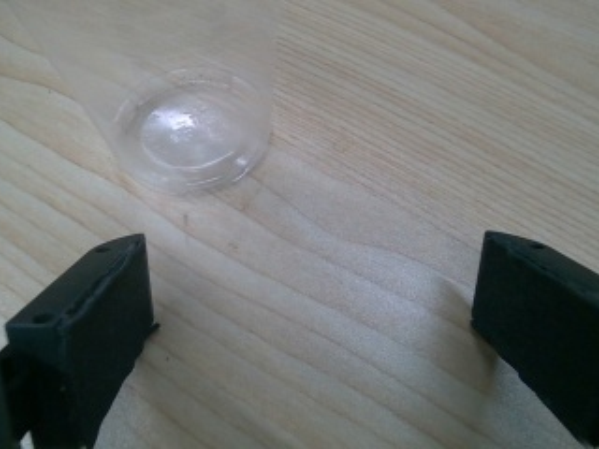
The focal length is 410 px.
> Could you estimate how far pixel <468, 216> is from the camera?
Maybe 0.118 m.
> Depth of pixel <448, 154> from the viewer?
It's about 0.129 m away.
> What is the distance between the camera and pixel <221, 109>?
It's roughly 0.131 m from the lens.
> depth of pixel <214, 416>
Pixel <214, 416> sits about 0.089 m away.
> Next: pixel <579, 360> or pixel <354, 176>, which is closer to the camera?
Going with pixel <579, 360>.
